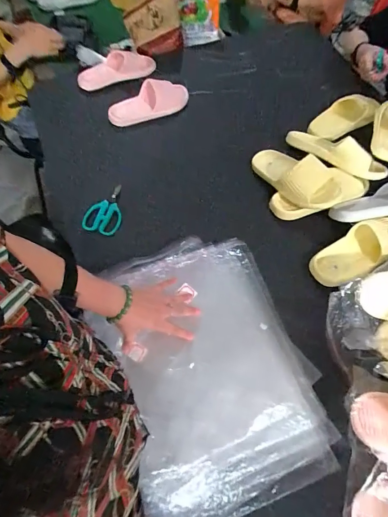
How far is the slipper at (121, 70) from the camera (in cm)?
110.7
